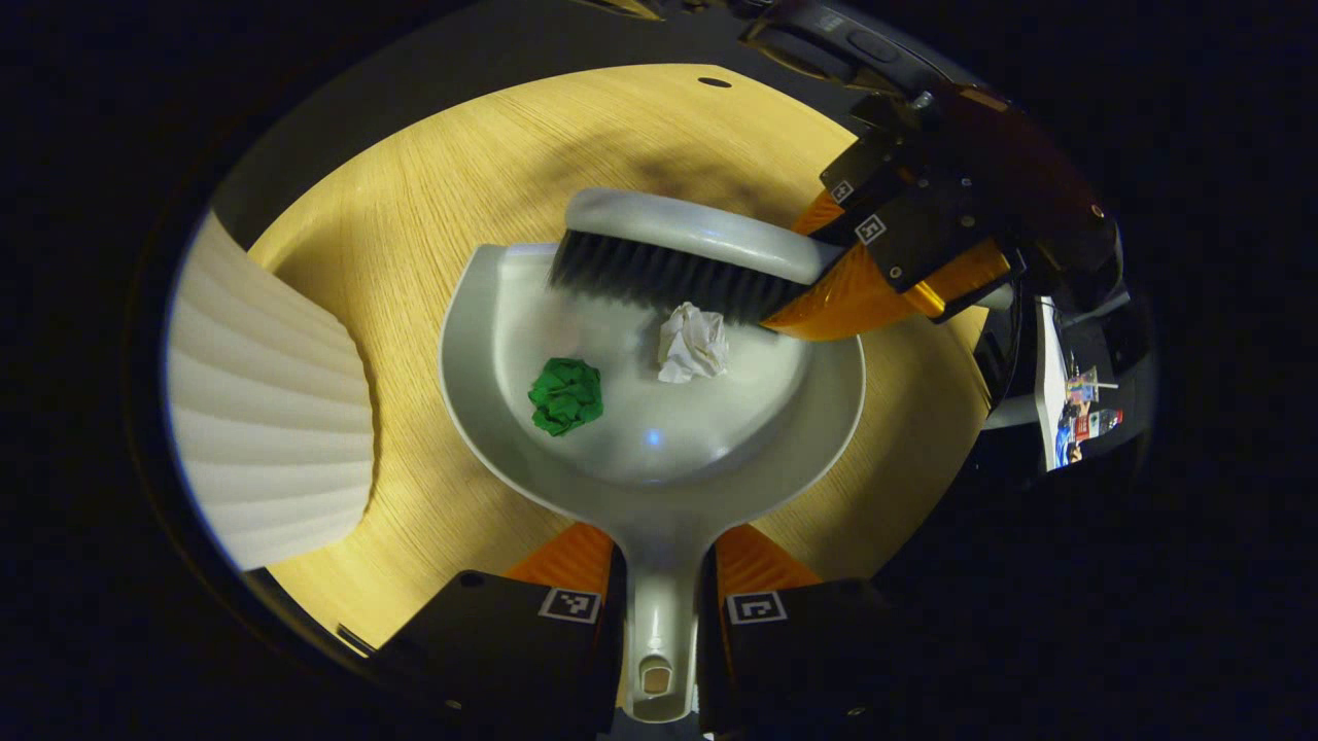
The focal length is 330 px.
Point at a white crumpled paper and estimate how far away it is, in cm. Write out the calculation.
Location: (693, 344)
Endpoints: (659, 342), (725, 342)
Span in pixels = 725 - 659 = 66 px
True span ≈ 3.3 cm
Depth = focal length · true span / span in pixels = 330 · 3.3 / 66 = 16.5 cm
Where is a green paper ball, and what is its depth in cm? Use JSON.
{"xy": [565, 396], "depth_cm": 14.9}
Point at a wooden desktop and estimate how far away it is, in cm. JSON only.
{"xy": [431, 196], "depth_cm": 18.8}
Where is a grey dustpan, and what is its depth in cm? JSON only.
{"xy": [825, 411], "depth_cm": 15.1}
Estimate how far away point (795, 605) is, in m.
0.061
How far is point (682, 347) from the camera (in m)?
0.158
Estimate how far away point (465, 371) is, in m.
0.135
